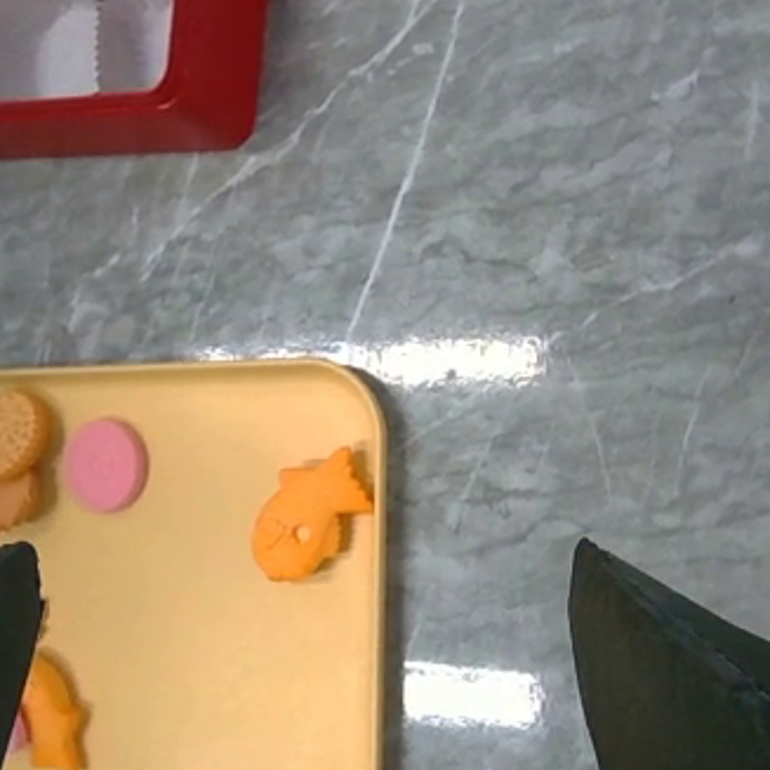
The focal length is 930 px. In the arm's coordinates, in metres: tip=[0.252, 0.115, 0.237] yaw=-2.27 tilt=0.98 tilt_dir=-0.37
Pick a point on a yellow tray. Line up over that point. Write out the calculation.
Yellow tray: pixel (227, 684)
Where the gripper would land: (582, 520)
Gap right in the picture ≈ -0.156 m
Gap up in the picture ≈ -0.077 m
Picture right, in the arm's axes = (cos(yaw), sin(yaw)) = (cos(-2.27), sin(-2.27)) = (-0.644, -0.765)
Picture up, in the arm's axes = (-sin(yaw), cos(yaw)) = (0.765, -0.644)
Move = gap right · picture right + gap up · picture up = -0.156 · (-0.644, -0.765) + (-0.077) · (0.765, -0.644) = (0.042, 0.169) m
New position = tip + move = (0.252, 0.115) + (0.042, 0.169) = (0.294, 0.284) m
Distance to move = √(0.042² + 0.169²) = 0.174 m
Already lined up (within 0.02 m)? 0.174 ≥ 0.02, so no
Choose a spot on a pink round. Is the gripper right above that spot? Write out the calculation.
Pink round: pixel (107, 465)
Where the gripper would land: (582, 520)
Gap right in the picture ≈ -0.218 m
Gap up in the picture ≈ 0.022 m
Picture right, in the arm's axes = (cos(yaw), sin(yaw)) = (cos(-2.27), sin(-2.27)) = (-0.644, -0.765)
Picture up, in the arm's axes = (-sin(yaw), cos(yaw)) = (0.765, -0.644)
Move = gap right · picture right + gap up · picture up = -0.218 · (-0.644, -0.765) + 0.022 · (0.765, -0.644) = (0.157, 0.153) m
New position = tip + move = (0.252, 0.115) + (0.157, 0.153) = (0.409, 0.268) m
Distance to move = √(0.157² + 0.153²) = 0.219 m
Lined up (within 0.02 m)? 0.219 ≥ 0.02, so no
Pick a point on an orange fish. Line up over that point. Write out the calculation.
Orange fish: pixel (295, 535)
Where the gripper would land: (582, 520)
Gap right in the picture ≈ -0.114 m
Gap up in the picture ≈ -0.008 m
Picture right, in the arm's axes = (cos(yaw), sin(yaw)) = (cos(-2.27), sin(-2.27)) = (-0.644, -0.765)
Picture up, in the arm's axes = (-sin(yaw), cos(yaw)) = (0.765, -0.644)
Move = gap right · picture right + gap up · picture up = -0.114 · (-0.644, -0.765) + (-0.008) · (0.765, -0.644) = (0.067, 0.092) m
New position = tip + move = (0.252, 0.115) + (0.067, 0.092) = (0.319, 0.207) m
Distance to move = √(0.067² + 0.092²) = 0.114 m
Already lined up (within 0.02 m)? 0.114 ≥ 0.02, so no
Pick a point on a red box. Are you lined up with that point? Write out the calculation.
Red box: pixel (201, 107)
Where the gripper would land: (582, 520)
Gap right in the picture ≈ -0.144 m
Gap up in the picture ≈ 0.169 m
Picture right, in the arm's axes = (cos(yaw), sin(yaw)) = (cos(-2.27), sin(-2.27)) = (-0.644, -0.765)
Picture up, in the arm's axes = (-sin(yaw), cos(yaw)) = (0.765, -0.644)
Move = gap right · picture right + gap up · picture up = -0.144 · (-0.644, -0.765) + 0.169 · (0.765, -0.644) = (0.222, 0.001) m
New position = tip + move = (0.252, 0.115) + (0.222, 0.001) = (0.474, 0.116) m
Distance to move = √(0.222² + 0.001²) = 0.222 m
Lined up (within 0.02 m)? 0.222 ≥ 0.02, so no
